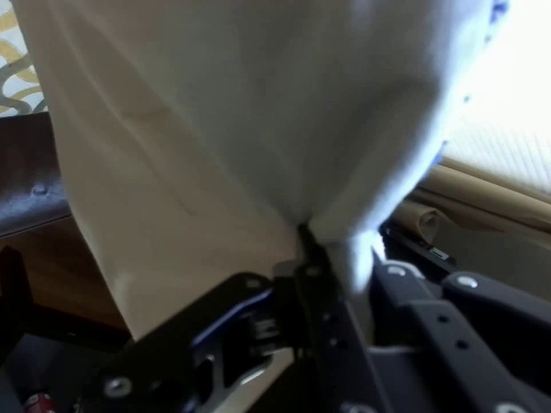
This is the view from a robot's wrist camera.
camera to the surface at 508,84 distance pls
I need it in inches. It's 30.7 in away.
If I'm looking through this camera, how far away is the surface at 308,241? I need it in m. Somewhere near 0.138 m.
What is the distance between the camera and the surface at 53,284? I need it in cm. Maybe 146.0 cm.
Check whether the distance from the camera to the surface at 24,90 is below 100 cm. Yes
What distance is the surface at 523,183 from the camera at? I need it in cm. Roughly 89.6 cm from the viewpoint.
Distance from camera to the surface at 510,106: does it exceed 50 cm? Yes
